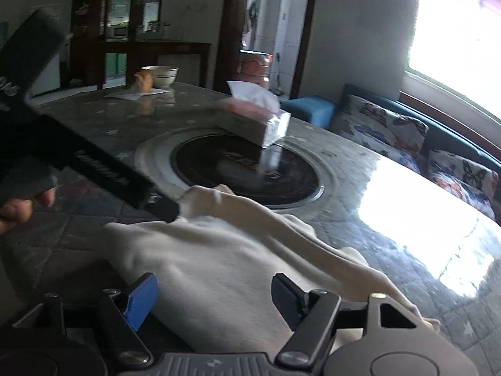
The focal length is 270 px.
Query: From the image, estimate how long the tissue box really is. Tell me briefly.
Result: Looks like 5.5 inches.
Query: Work out how far the cream garment at (214,262) is from the tissue box at (251,121). Tell me briefly.
Result: Just about 13.1 inches.
Query: Which has the larger distance to the camera, the cream garment at (214,262) or the round black cooktop? Answer in a sentence.
Result: The round black cooktop sits farther back.
